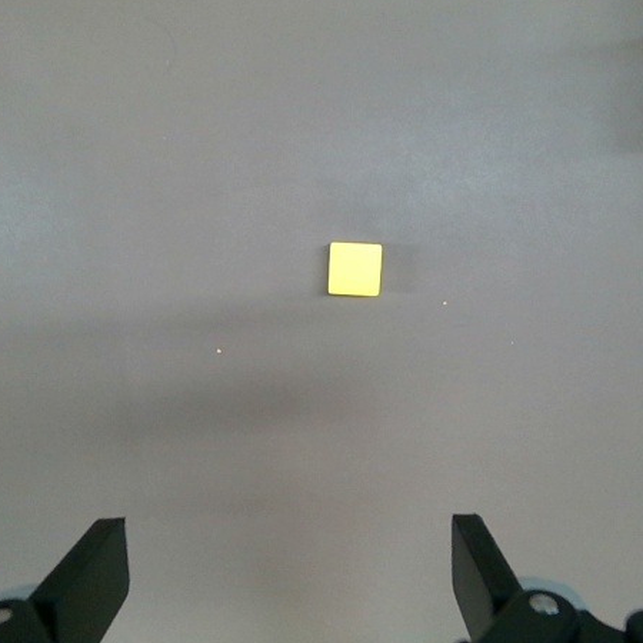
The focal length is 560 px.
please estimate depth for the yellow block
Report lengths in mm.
537
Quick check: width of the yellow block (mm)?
50
